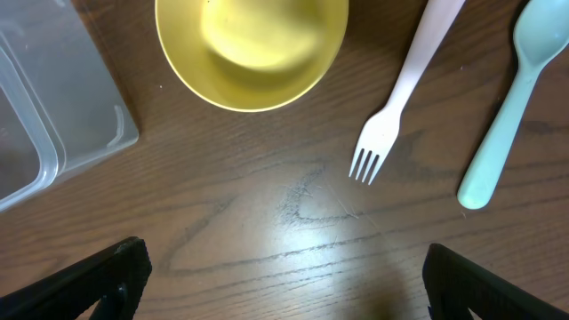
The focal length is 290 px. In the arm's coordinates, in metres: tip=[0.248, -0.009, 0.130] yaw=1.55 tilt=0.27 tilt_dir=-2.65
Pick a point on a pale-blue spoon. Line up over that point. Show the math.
Pale-blue spoon: at (542, 26)
Where the gripper would land: (306, 167)
Gap right in the image ≈ 0.150 m
Gap up in the image ≈ 0.101 m
Image right, in the arm's axes = (cos(yaw), sin(yaw)) = (cos(1.55), sin(1.55)) = (0.021, 1.000)
Image up, in the arm's axes = (-sin(yaw), cos(yaw)) = (-1.000, 0.021)
Move = gap right * image right + gap up * image up = 0.150 * (0.021, 1.000) + 0.101 * (-1.000, 0.021) = (-0.098, 0.152) m
New position = tip + move = (0.248, -0.009) + (-0.098, 0.152) = (0.150, 0.143) m
Distance to move = sqrt((-0.098)^2 + 0.152^2) = 0.181 m
Already lined up (within 0.02 m)? 0.181 >= 0.02, so no
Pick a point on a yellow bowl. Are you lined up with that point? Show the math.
Yellow bowl: at (252, 49)
Where the gripper would land: (306, 167)
Gap right in the image ≈ -0.043 m
Gap up in the image ≈ 0.091 m
Image right, in the arm's axes = (cos(yaw), sin(yaw)) = (cos(1.55), sin(1.55)) = (0.021, 1.000)
Image up, in the arm's axes = (-sin(yaw), cos(yaw)) = (-1.000, 0.021)
Move = gap right * image right + gap up * image up = -0.043 * (0.021, 1.000) + 0.091 * (-1.000, 0.021) = (-0.092, -0.041) m
New position = tip + move = (0.248, -0.009) + (-0.092, -0.041) = (0.156, -0.050) m
Distance to move = sqrt((-0.092)^2 + (-0.041)^2) = 0.101 m
Lined up (within 0.02 m)? 0.101 >= 0.02, so no
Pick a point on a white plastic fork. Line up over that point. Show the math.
White plastic fork: at (380, 132)
Where the gripper would land: (306, 167)
Gap right in the image ≈ 0.055 m
Gap up in the image ≈ 0.031 m
Image right, in the arm's axes = (cos(yaw), sin(yaw)) = (cos(1.55), sin(1.55)) = (0.021, 1.000)
Image up, in the arm's axes = (-sin(yaw), cos(yaw)) = (-1.000, 0.021)
Move = gap right * image right + gap up * image up = 0.055 * (0.021, 1.000) + 0.031 * (-1.000, 0.021) = (-0.030, 0.056) m
New position = tip + move = (0.248, -0.009) + (-0.030, 0.056) = (0.218, 0.047) m
Distance to move = sqrt((-0.030)^2 + 0.056^2) = 0.064 m
Already lined up (within 0.02 m)? 0.064 >= 0.02, so no
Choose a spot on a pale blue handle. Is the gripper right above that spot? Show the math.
Pale blue handle: at (478, 183)
Where the gripper would land: (306, 167)
Gap right in the image ≈ 0.128 m
Gap up in the image ≈ -0.005 m
Image right, in the arm's axes = (cos(yaw), sin(yaw)) = (cos(1.55), sin(1.55)) = (0.021, 1.000)
Image up, in the arm's axes = (-sin(yaw), cos(yaw)) = (-1.000, 0.021)
Move = gap right * image right + gap up * image up = 0.128 * (0.021, 1.000) + (-0.005) * (-1.000, 0.021) = (0.008, 0.128) m
New position = tip + move = (0.248, -0.009) + (0.008, 0.128) = (0.256, 0.119) m
Distance to move = sqrt(0.008^2 + 0.128^2) = 0.128 m
Lined up (within 0.02 m)? 0.128 >= 0.02, so no
